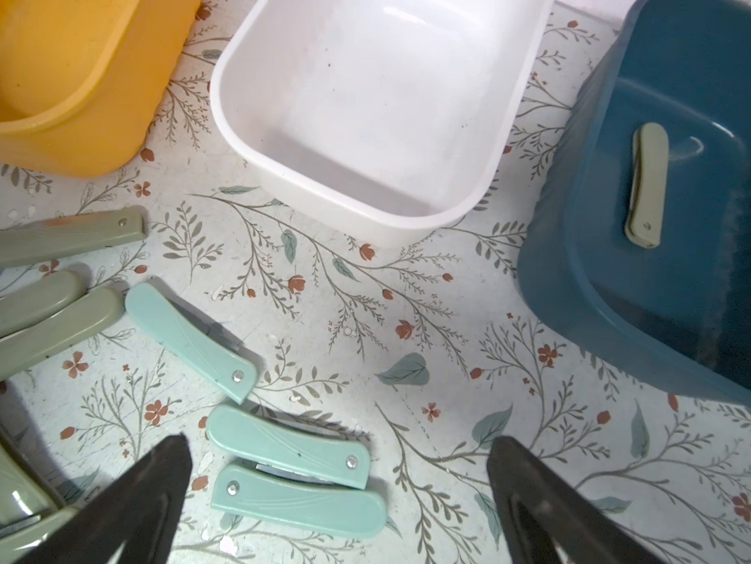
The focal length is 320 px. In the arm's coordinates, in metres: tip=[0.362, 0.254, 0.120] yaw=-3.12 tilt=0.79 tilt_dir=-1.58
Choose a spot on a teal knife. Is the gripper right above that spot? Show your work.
Teal knife: at (229, 371)
Going straight down, the gripper lands at: (335, 422)
Gap right in the picture ≈ -0.064 m
Gap up in the picture ≈ 0.026 m
Picture right, in the arm's axes = (cos(yaw), sin(yaw)) = (cos(-3.12), sin(-3.12)) = (-1.000, -0.022)
Picture up, in the arm's axes = (-sin(yaw), cos(yaw)) = (0.022, -1.000)
Move = gap right × picture right + gap up × picture up = -0.064 × (-1.000, -0.022) + 0.026 × (0.022, -1.000) = (0.065, -0.025) m
New position = tip + move = (0.362, 0.254) + (0.065, -0.025) = (0.427, 0.229) m
Distance to move = √(0.065² + (-0.025)²) = 0.070 m
Lined up (within 0.02 m)? 0.070 ≥ 0.02, so no
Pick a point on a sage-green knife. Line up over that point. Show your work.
Sage-green knife: at (57, 238)
Going straight down, the gripper lands at: (335, 422)
Gap right in the picture ≈ -0.184 m
Gap up in the picture ≈ 0.103 m
Picture right, in the arm's axes = (cos(yaw), sin(yaw)) = (cos(-3.12), sin(-3.12)) = (-1.000, -0.022)
Picture up, in the arm's axes = (-sin(yaw), cos(yaw)) = (0.022, -1.000)
Move = gap right × picture right + gap up × picture up = -0.184 × (-1.000, -0.022) + 0.103 × (0.022, -1.000) = (0.186, -0.099) m
New position = tip + move = (0.362, 0.254) + (0.186, -0.099) = (0.548, 0.155) m
Distance to move = √(0.186² + (-0.099)²) = 0.211 m
Already lined up (within 0.02 m)? 0.211 ≥ 0.02, so no
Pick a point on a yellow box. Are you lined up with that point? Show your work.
Yellow box: at (32, 83)
Going straight down, the gripper lands at: (335, 422)
Gap right in the picture ≈ -0.238 m
Gap up in the picture ≈ 0.222 m
Picture right, in the arm's axes = (cos(yaw), sin(yaw)) = (cos(-3.12), sin(-3.12)) = (-1.000, -0.022)
Picture up, in the arm's axes = (-sin(yaw), cos(yaw)) = (0.022, -1.000)
Move = gap right × picture right + gap up × picture up = -0.238 × (-1.000, -0.022) + 0.222 × (0.022, -1.000) = (0.243, -0.217) m
New position = tip + move = (0.362, 0.254) + (0.243, -0.217) = (0.605, 0.037) m
Distance to move = √(0.243² + (-0.217)²) = 0.326 m
Lined up (within 0.02 m)? 0.326 ≥ 0.02, so no
